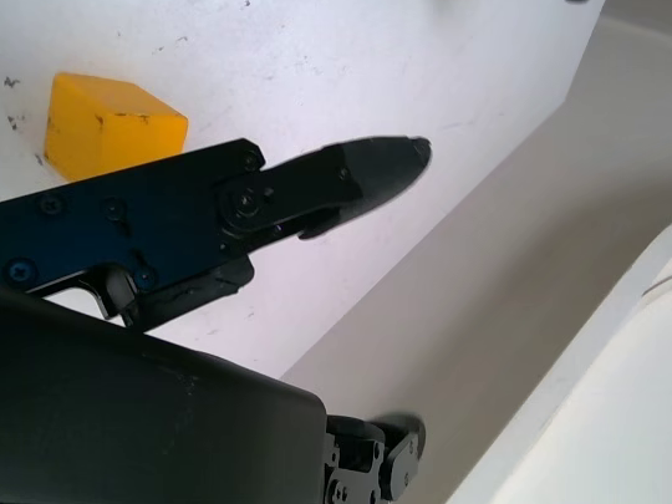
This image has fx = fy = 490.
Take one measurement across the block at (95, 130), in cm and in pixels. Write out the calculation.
Actual size ≈ 6.8 cm
Edge pixels: (48, 123), (183, 143)
Size in pixels = √((183 − 48)² + (143 − 123)²) = 136 px
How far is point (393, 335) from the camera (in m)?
0.76
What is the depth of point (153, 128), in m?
0.24
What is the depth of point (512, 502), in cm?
64.7
